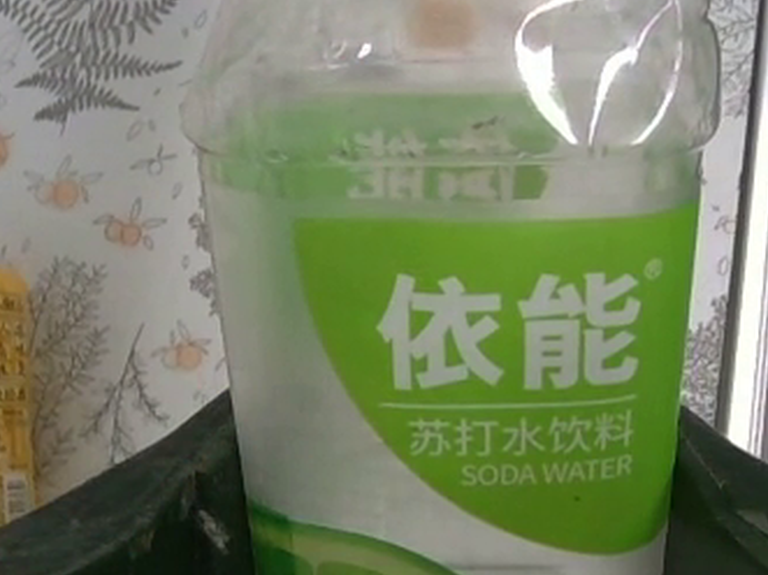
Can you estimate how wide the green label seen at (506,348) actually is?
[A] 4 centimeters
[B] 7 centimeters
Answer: A
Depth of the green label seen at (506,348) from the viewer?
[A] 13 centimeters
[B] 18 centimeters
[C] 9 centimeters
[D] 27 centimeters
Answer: C
